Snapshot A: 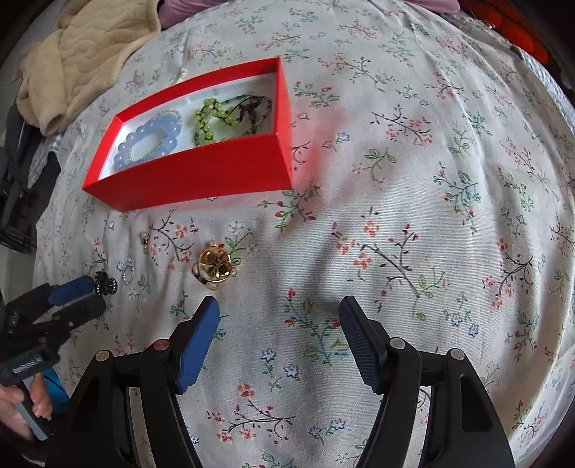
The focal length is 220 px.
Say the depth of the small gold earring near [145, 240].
Somewhere near 16.5 centimeters.
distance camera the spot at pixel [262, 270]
About 13.9 centimeters.
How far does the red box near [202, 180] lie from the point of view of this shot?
Depth: 13.7 centimeters.
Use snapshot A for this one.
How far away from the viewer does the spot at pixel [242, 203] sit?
The camera is 15.3 centimeters from the spot at pixel [242, 203].
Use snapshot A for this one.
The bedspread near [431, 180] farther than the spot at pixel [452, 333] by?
It's 2.8 centimeters farther away.
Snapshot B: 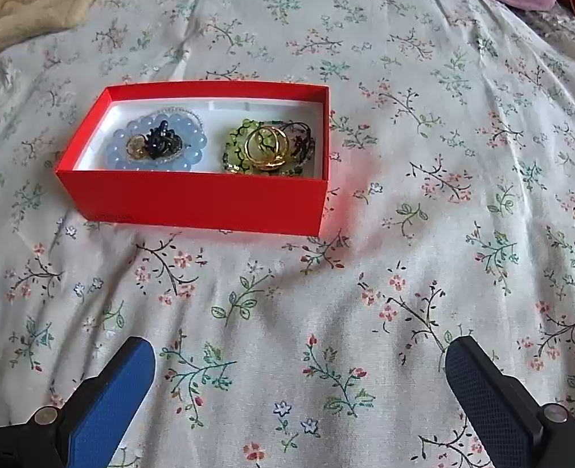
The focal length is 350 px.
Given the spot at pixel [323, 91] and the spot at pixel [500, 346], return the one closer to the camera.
That's the spot at pixel [500, 346].
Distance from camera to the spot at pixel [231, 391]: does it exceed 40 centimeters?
Nope
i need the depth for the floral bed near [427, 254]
21.7 centimeters or so.
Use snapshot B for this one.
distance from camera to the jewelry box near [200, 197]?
Around 20.6 centimeters.
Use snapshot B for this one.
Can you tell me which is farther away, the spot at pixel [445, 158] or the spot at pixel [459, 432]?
The spot at pixel [445, 158], it's more distant.
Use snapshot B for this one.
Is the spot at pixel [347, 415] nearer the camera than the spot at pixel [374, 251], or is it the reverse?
The spot at pixel [347, 415] is closest.
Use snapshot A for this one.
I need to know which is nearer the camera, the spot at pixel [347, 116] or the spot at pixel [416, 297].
The spot at pixel [416, 297] is closest.
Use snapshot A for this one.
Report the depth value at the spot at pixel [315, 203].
The depth is 14.0 centimeters.
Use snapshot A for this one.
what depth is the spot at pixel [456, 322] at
I'd say 10.0 centimeters.
